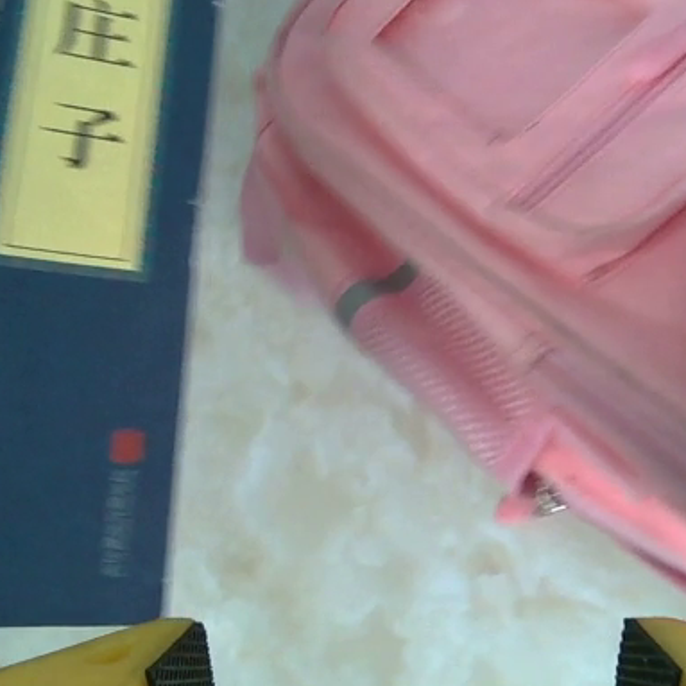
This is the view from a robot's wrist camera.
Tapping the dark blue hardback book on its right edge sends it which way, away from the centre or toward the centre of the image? Away from the centre
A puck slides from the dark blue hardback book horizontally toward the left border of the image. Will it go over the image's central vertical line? No
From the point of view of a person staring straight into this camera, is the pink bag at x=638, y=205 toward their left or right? Left
